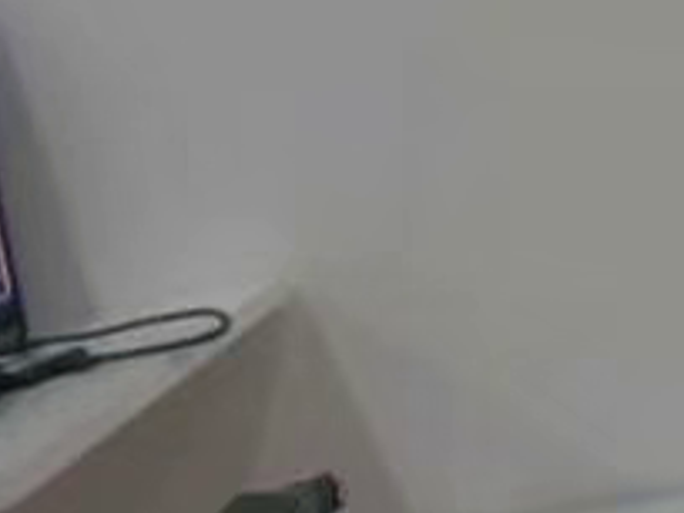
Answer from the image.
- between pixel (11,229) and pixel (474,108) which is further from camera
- Pixel (11,229), I'd say.
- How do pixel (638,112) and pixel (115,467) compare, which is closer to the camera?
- It looks like pixel (638,112) is nearer.
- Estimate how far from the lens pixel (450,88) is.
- Its depth is about 28.4 inches.
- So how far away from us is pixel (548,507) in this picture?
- 29.8 inches or so.
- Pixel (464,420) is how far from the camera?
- That's 30.1 inches.
